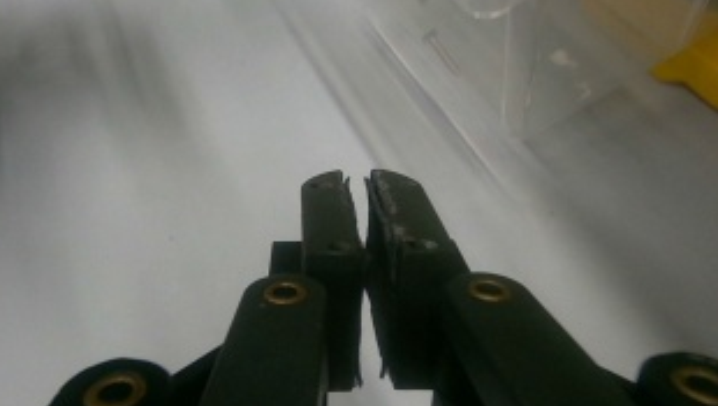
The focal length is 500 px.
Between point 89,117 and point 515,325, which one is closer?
point 515,325

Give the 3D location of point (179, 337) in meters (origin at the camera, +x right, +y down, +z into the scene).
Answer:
(-0.074, 0.055, 0.200)

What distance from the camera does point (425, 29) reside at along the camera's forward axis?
25.6 cm

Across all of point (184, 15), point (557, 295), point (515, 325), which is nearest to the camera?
point (515, 325)

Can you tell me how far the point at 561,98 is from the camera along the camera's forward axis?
217 mm

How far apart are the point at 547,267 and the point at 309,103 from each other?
0.434 feet

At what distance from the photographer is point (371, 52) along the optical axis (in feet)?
0.837

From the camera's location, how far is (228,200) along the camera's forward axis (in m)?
0.229

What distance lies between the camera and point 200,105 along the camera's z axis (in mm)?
261

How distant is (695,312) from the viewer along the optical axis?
0.558ft

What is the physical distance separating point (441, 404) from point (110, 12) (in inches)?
12.98

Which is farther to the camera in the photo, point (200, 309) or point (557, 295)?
point (200, 309)

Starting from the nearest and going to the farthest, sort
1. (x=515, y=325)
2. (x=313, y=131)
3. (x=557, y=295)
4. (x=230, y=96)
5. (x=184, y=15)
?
(x=515, y=325) < (x=557, y=295) < (x=313, y=131) < (x=230, y=96) < (x=184, y=15)

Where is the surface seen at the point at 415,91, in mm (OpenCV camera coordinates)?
(25, -51, 238)

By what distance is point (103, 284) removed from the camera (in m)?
0.220

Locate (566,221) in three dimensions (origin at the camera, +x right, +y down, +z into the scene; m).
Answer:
(0.077, 0.007, 0.194)

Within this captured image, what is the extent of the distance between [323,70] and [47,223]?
0.526 ft

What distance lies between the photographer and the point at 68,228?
239 millimetres

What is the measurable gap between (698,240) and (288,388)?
177 millimetres

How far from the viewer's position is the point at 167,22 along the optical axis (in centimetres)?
29.9

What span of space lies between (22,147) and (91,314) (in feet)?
0.413

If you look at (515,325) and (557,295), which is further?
(557,295)

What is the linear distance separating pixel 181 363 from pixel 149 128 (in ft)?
0.424
